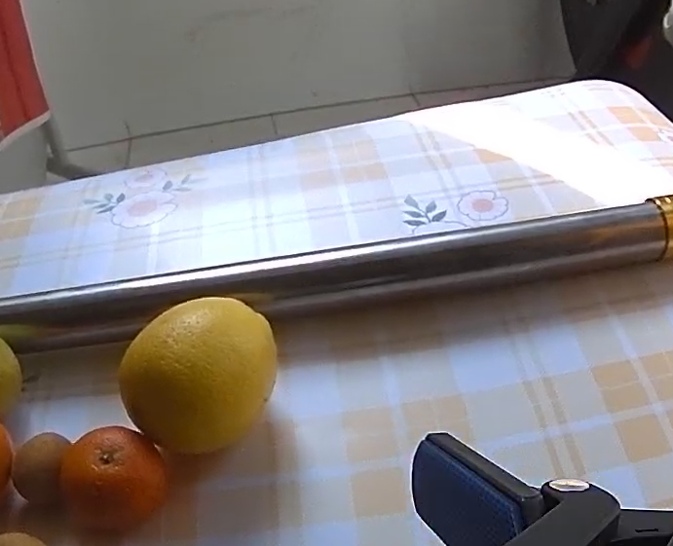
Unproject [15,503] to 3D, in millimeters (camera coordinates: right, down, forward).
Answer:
(-121, 90, 251)

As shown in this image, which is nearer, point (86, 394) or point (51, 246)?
point (86, 394)

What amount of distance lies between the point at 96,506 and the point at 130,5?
1202 millimetres

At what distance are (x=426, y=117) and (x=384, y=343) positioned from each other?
0.20 m

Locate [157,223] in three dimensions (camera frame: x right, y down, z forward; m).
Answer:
(-0.097, -0.027, 0.388)

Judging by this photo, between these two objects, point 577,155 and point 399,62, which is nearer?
point 577,155

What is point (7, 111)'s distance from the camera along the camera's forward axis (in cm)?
107.6

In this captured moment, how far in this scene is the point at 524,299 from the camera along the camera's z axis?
0.32m

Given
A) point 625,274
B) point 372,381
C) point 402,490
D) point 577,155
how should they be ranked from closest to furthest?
point 402,490, point 372,381, point 625,274, point 577,155

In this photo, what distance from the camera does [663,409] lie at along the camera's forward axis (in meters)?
0.26

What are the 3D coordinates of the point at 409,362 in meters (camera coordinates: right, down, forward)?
(0.030, 0.036, 0.295)

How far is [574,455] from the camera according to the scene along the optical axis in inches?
9.98

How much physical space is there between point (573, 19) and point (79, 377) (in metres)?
1.15

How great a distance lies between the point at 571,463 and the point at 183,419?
5.53 inches

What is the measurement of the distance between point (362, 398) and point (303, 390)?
2.4 centimetres

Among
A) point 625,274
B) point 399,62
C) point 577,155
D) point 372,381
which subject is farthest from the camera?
point 399,62

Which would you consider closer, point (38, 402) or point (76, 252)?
point (38, 402)

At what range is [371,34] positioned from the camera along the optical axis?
1.37 metres

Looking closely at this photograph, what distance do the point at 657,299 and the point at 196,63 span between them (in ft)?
3.90

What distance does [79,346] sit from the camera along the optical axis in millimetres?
306

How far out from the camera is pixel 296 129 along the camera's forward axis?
1402 millimetres

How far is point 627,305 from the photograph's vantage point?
307 mm

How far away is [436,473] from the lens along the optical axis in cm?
12.6
